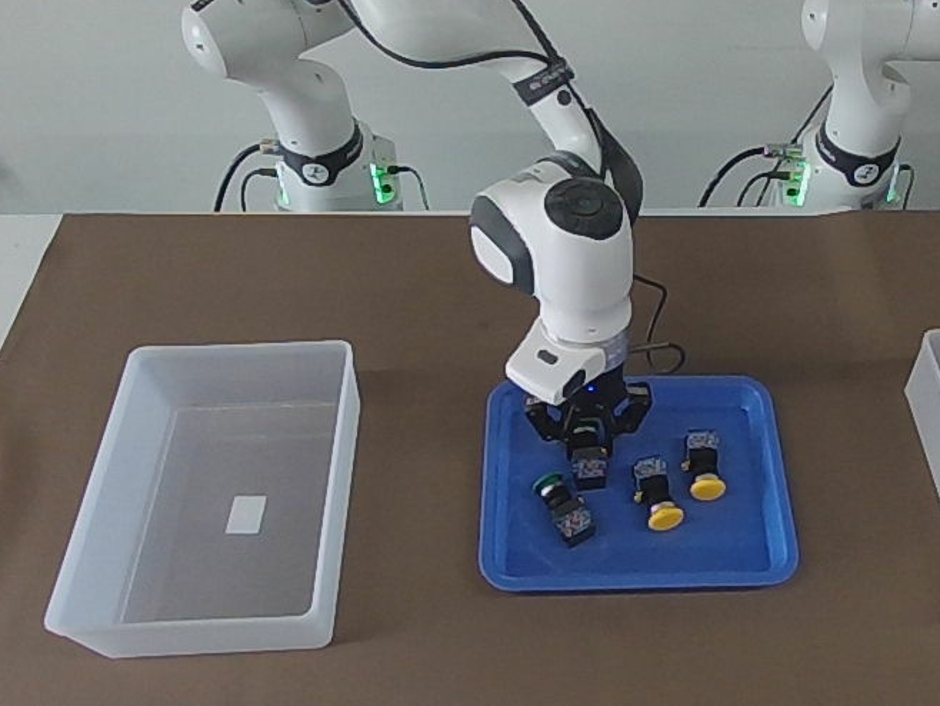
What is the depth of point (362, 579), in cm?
91.9
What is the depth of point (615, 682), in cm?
86.3
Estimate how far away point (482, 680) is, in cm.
86.0
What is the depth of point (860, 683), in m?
0.865
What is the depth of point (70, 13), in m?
1.627
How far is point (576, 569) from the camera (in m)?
0.926
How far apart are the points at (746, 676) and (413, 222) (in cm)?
75.0
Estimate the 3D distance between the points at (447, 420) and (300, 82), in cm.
50.9
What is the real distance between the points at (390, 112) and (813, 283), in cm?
108.2
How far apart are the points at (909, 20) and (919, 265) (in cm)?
31.3
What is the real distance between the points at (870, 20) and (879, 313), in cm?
37.2
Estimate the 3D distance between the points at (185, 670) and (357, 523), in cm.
21.5
